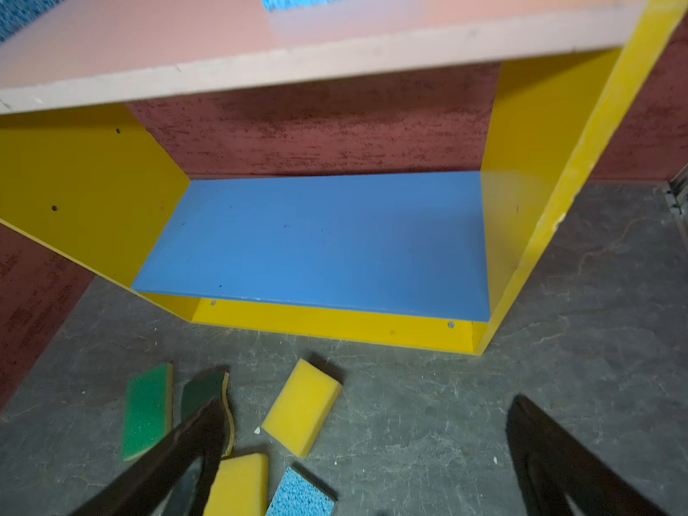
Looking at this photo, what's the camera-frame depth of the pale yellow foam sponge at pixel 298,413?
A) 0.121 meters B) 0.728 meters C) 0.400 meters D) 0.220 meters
C) 0.400 meters
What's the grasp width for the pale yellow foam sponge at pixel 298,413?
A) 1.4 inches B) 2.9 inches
B) 2.9 inches
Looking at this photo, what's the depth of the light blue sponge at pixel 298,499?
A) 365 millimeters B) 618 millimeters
A) 365 millimeters
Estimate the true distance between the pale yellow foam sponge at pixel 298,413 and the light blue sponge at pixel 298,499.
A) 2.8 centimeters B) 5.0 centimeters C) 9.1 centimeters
C) 9.1 centimeters
